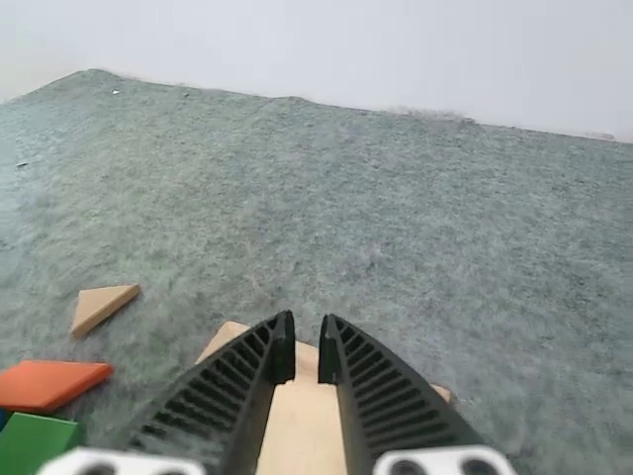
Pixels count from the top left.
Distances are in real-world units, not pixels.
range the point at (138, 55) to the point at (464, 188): 54.3 centimeters.
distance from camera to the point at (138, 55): 66.8 centimeters.
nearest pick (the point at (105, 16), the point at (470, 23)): The point at (470, 23).
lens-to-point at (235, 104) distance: 54.4 centimeters.
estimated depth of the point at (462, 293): 28.3 centimeters.
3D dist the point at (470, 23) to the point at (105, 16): 52.0 centimeters.
